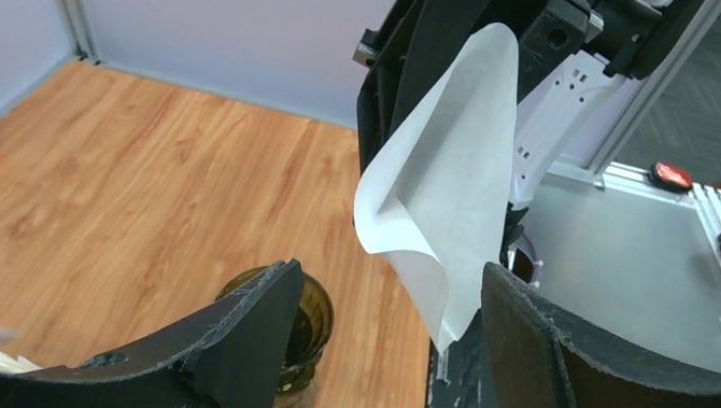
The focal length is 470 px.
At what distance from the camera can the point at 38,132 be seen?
74.8cm

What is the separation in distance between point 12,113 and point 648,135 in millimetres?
2874

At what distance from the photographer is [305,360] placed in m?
0.398

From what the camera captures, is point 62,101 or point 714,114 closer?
point 62,101

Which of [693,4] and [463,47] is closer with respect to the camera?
[463,47]

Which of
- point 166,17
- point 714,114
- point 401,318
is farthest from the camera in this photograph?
point 714,114

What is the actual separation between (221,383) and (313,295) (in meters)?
0.355

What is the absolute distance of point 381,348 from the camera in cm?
58.6

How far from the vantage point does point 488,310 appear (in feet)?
0.441

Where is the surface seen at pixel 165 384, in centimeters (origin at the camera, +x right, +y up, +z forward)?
(-2.7, -2.5, 6.5)

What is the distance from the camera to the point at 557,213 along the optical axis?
0.803 m

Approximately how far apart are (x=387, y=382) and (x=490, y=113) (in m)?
0.460

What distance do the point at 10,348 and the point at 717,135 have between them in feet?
11.326

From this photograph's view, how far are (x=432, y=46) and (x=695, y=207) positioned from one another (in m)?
0.946

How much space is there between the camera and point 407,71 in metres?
0.190

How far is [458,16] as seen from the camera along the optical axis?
0.178 meters

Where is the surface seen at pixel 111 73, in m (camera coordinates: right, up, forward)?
(-0.449, 0.235, 0.873)

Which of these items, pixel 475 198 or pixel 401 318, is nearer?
pixel 475 198

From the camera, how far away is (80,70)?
0.866m

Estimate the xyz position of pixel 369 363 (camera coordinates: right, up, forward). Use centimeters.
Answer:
(1.2, -19.7, 57.1)

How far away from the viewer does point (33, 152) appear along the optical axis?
0.719 meters

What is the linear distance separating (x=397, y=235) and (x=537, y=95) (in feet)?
1.496

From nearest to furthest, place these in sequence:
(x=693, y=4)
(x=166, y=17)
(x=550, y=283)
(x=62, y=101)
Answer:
(x=693, y=4)
(x=550, y=283)
(x=62, y=101)
(x=166, y=17)
